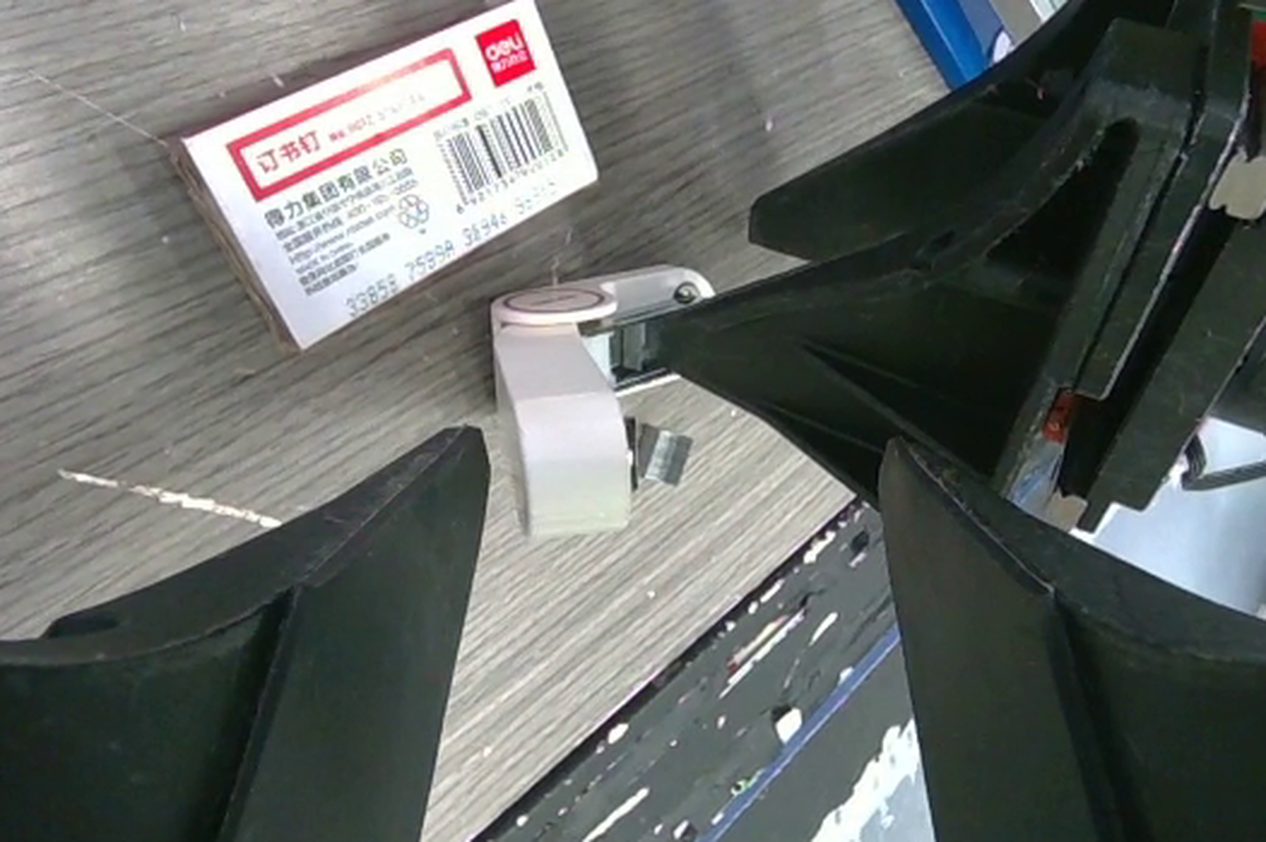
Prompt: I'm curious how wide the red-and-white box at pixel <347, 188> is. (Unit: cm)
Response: roughly 3.6 cm

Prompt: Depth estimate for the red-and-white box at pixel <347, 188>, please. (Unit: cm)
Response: 15.7 cm.

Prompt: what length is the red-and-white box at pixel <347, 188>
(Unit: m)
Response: 0.068 m or so.

